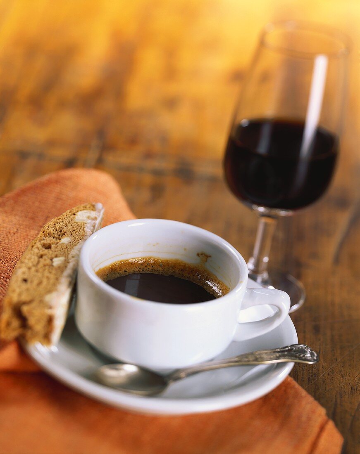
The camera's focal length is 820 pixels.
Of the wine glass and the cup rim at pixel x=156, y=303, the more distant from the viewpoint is the wine glass.
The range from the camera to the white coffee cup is 12.7 inches.
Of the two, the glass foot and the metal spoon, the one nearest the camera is the metal spoon.
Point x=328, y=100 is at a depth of 18.3 inches.
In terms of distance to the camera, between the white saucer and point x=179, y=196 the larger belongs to point x=179, y=196.
